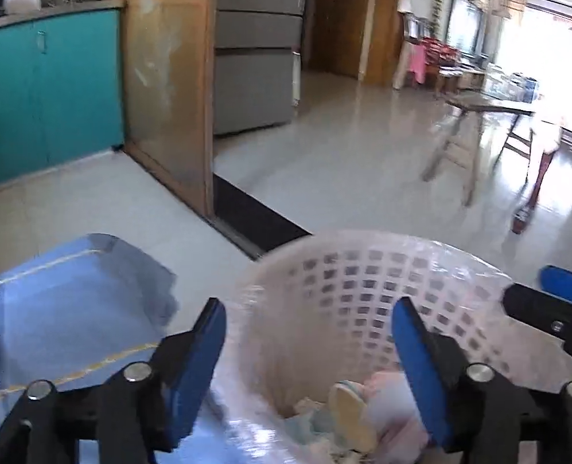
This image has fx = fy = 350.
Measured in 3D, the distance from the surface at column 473, row 69 to the surface at column 483, row 198 is 4.01 m.
Measured in 3D, the distance from the surface at column 330, row 92 to the surface at column 347, row 33 is 1.46 m.
Measured in 3D, the distance from the surface at column 85, row 69 to the surface at column 57, row 114 is 0.25 m.
The range offset of the surface at column 330, row 92 beyond the surface at column 85, row 69 is 1.95 m.
